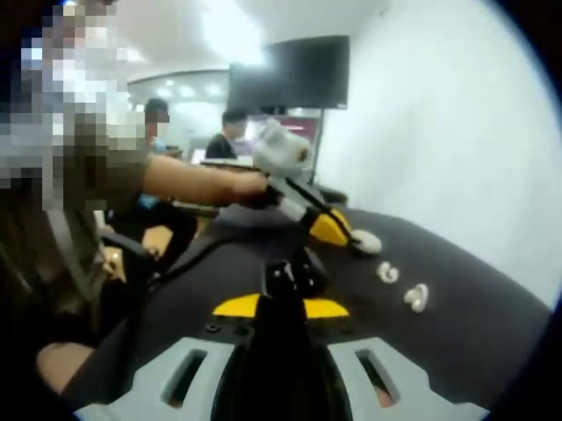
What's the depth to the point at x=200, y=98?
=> about 2.277 m
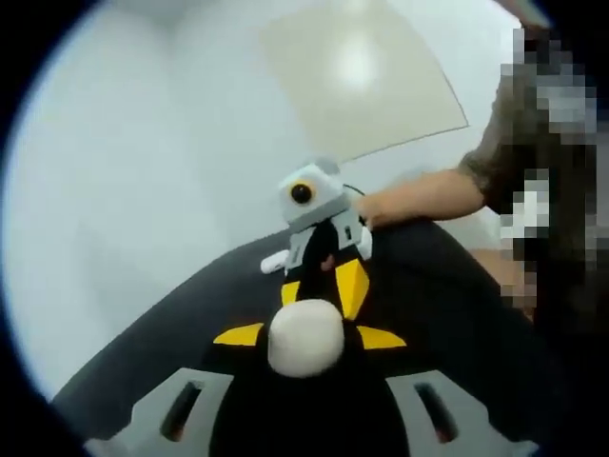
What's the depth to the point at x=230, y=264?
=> about 0.535 m
